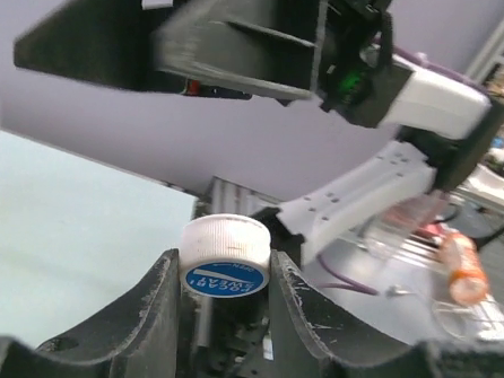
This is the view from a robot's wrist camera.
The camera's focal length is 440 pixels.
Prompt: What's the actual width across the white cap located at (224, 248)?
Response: 2.7 centimeters

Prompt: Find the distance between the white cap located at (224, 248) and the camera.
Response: 13.0 centimeters

